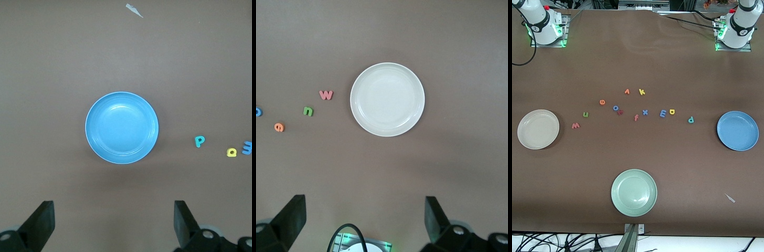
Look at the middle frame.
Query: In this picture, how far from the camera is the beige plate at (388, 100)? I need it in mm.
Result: About 562 mm.
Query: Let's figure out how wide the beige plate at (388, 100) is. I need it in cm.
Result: My estimate is 20.1 cm.
